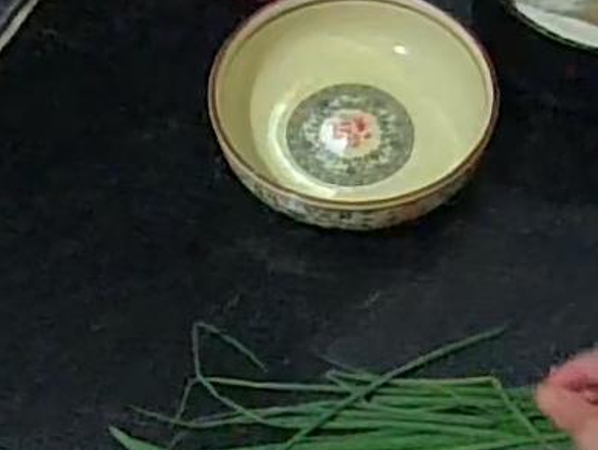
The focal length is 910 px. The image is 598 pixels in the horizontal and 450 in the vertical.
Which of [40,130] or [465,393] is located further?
[40,130]

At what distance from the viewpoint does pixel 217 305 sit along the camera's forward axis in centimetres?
55.9

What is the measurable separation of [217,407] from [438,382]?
0.13m

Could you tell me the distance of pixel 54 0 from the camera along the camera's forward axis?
696 mm

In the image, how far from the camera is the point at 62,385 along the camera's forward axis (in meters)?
0.54

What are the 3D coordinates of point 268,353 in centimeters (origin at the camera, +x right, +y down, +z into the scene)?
(-1.8, 7.6, 53.7)

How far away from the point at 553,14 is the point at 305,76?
0.627 feet

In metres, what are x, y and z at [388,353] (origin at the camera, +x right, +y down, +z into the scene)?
(0.053, 0.076, 0.533)

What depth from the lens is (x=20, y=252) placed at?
590 mm

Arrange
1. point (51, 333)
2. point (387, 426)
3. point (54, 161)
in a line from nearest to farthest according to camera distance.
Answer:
point (387, 426), point (51, 333), point (54, 161)

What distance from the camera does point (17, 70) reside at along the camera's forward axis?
2.164 ft

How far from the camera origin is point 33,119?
63.7cm

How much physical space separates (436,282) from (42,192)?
0.27m

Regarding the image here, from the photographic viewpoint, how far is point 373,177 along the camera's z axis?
0.59m

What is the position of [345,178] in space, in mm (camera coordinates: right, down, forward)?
(30, -30, 590)

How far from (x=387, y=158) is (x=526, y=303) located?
0.13 metres

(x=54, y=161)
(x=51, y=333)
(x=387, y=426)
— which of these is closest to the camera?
(x=387, y=426)

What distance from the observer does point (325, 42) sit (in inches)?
23.53

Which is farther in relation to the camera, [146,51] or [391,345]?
[146,51]

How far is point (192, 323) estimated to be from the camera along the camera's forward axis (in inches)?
21.75

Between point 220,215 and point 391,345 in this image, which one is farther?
point 220,215

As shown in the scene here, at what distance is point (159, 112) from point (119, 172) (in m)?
0.05

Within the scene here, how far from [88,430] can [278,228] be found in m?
0.17
